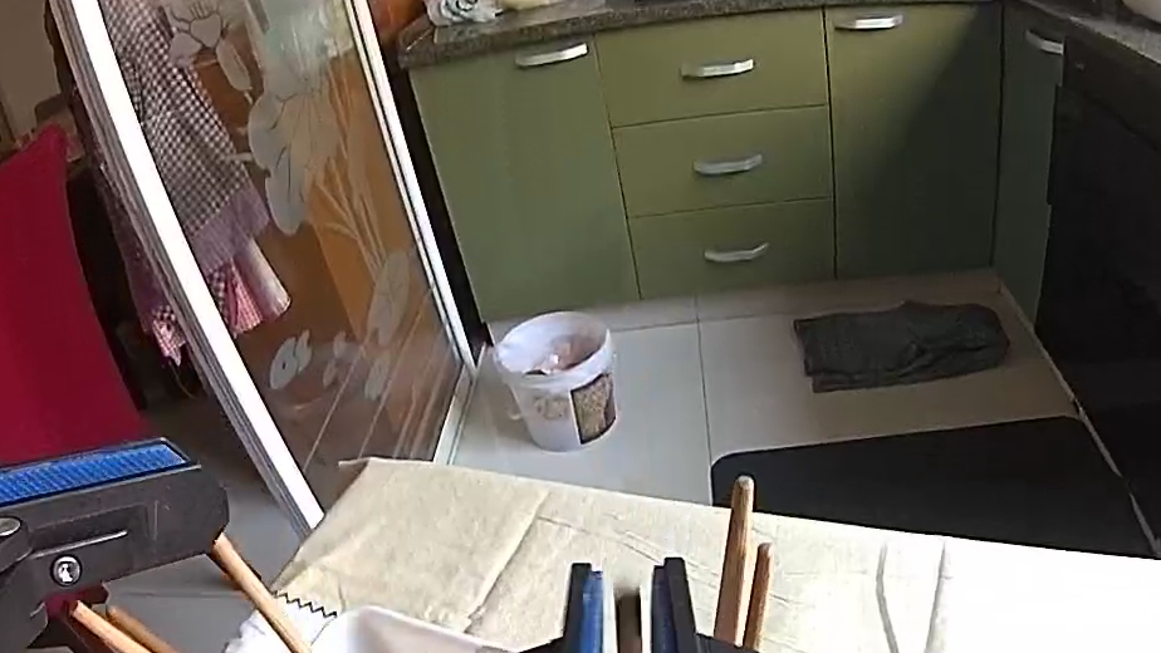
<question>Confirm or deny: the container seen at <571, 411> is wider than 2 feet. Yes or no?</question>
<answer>no</answer>
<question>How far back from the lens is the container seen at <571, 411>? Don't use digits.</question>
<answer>five feet</answer>
